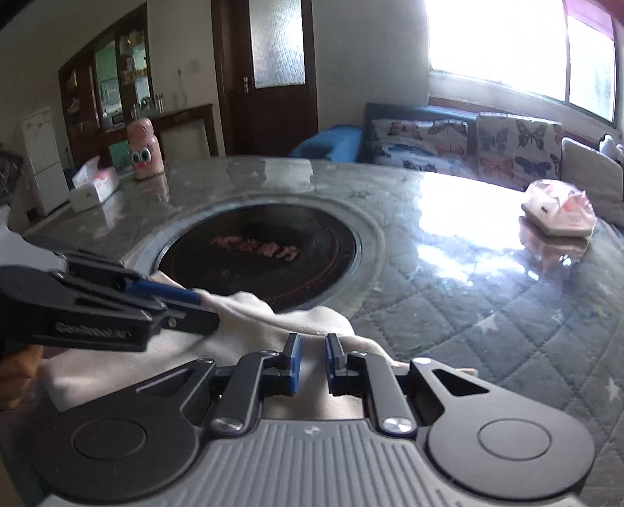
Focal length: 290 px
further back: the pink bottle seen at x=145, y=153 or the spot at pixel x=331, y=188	pink bottle seen at x=145, y=153
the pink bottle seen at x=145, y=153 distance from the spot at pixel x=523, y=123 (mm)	1903
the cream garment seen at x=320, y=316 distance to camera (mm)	188
